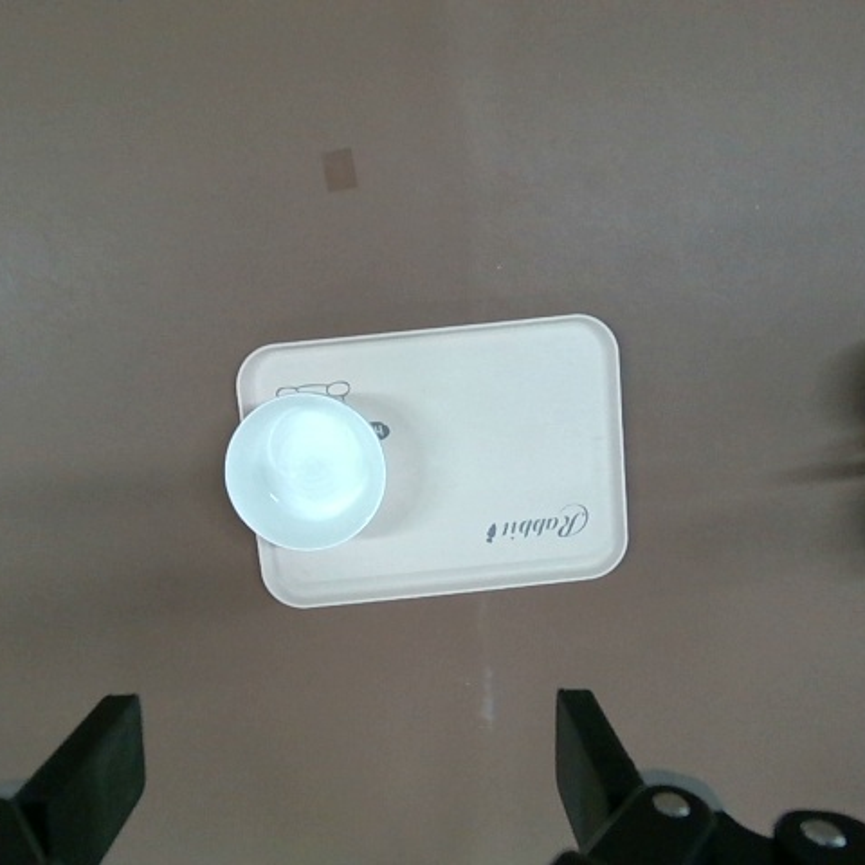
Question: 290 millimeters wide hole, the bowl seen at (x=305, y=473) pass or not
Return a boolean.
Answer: True

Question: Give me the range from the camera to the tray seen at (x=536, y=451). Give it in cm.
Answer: Approx. 57.5 centimeters.

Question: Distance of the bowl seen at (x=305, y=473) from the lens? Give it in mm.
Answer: Approx. 560 millimeters.

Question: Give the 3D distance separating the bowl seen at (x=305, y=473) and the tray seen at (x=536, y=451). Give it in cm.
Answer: Approx. 18.9 centimeters.

